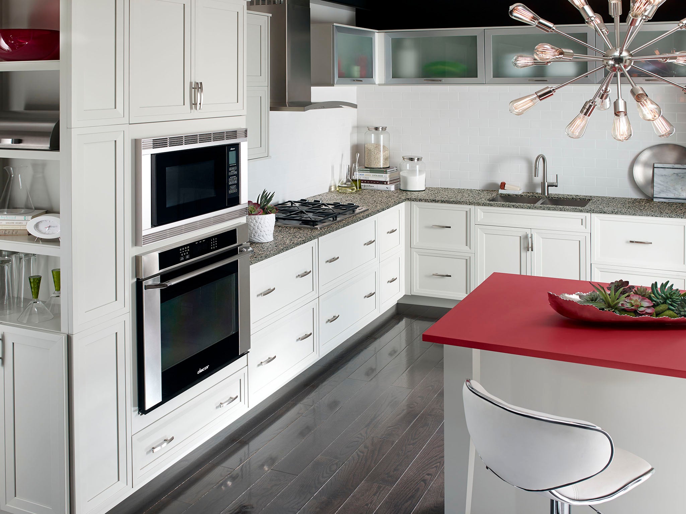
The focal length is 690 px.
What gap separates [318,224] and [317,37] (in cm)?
150

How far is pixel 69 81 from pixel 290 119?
2.81 m

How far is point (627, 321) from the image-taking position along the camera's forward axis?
2.46 m

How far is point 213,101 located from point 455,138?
10.3ft

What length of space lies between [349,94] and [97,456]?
4131 mm

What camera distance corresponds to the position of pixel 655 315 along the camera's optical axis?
8.16ft

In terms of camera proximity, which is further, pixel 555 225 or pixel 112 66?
pixel 555 225

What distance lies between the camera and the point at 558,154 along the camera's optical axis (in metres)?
5.52

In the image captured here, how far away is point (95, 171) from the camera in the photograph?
247 centimetres

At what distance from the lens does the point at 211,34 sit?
9.88ft

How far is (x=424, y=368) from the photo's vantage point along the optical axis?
450cm

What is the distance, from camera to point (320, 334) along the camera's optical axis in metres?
4.34

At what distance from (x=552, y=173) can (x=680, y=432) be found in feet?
11.5

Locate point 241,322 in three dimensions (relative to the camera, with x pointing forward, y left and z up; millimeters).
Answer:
(3398, 500, -322)

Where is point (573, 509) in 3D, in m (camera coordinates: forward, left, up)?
(2.62, -0.87, -0.96)

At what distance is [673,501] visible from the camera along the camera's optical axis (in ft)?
7.88

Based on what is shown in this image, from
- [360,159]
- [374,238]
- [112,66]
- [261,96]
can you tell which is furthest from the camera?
[360,159]

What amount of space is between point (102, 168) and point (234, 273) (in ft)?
3.18

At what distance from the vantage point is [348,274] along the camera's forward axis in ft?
15.3

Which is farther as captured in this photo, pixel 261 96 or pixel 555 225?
pixel 555 225

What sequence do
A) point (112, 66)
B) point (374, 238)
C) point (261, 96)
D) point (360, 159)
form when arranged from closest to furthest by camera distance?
point (112, 66) → point (261, 96) → point (374, 238) → point (360, 159)

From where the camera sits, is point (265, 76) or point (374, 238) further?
point (374, 238)

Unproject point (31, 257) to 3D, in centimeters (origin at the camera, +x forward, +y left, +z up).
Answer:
(275, 123, 0)
